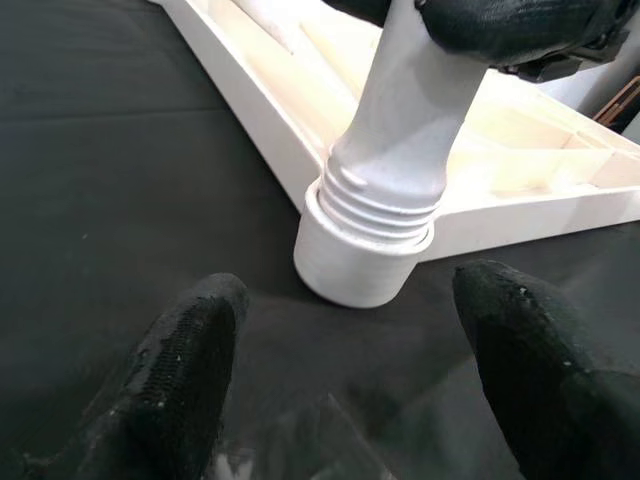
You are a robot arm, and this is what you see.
what is distance of point <18, 50> to the camera

28.8 centimetres

what is distance of point <403, 389> to the camera

16.6 centimetres

what is distance of point <592, 265> to the camera

28.5 centimetres

what is distance of point <287, 132> to the camera

21.3 centimetres

what is distance of point <209, 311> to the camera

7.8 centimetres

